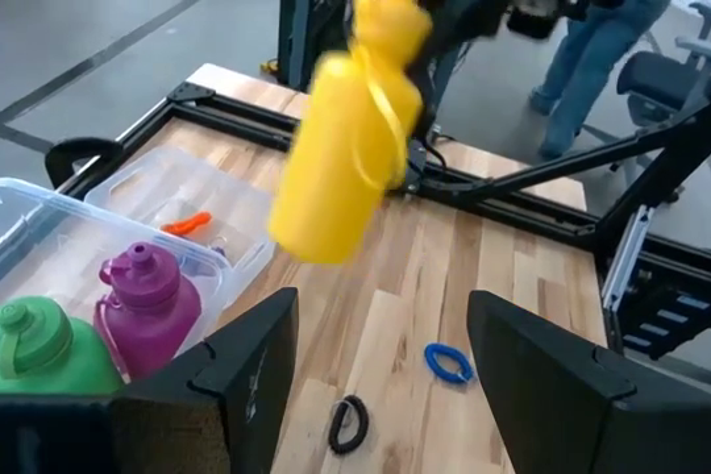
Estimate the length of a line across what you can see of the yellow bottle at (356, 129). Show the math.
Physical size ≈ 7.0 cm
Endpoints: (305, 113), (406, 145)
Apparent size = √((406 - 305)² + (145 - 113)²) = 106 px
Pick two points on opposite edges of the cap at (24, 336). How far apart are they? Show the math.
Physical size ≈ 4.4 cm
Endpoints: (8, 302), (39, 366)
Apparent size = √((39 - 8)² + (366 - 302)²) = 71 px
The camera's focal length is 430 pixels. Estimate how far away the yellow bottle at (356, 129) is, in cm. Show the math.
Distance from the camera = focal length · physical size / apparent size = 430 · 7.0 / 106 = 28.4 cm
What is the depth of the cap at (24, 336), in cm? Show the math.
Distance from the camera = focal length · physical size / apparent size = 430 · 4.4 / 71 = 26.6 cm
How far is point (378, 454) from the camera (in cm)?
42.5
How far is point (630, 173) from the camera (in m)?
2.342
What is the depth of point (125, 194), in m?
0.573
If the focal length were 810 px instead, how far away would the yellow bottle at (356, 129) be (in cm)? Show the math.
Distance from the camera = focal length · physical size / apparent size = 810 · 7.0 / 106 = 53.5 cm
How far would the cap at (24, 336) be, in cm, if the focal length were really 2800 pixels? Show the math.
Distance from the camera = focal length · physical size / apparent size = 2800 · 4.4 / 71 = 173.5 cm
